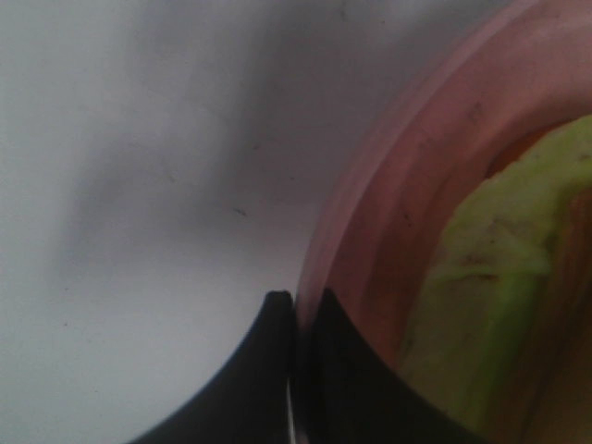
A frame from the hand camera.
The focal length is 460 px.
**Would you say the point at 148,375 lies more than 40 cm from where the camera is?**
no

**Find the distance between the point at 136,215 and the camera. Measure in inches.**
7

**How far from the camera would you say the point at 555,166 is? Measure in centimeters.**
13

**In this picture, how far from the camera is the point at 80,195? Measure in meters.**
0.16

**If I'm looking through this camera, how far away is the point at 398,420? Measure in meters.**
0.06

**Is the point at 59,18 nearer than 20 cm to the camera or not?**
yes

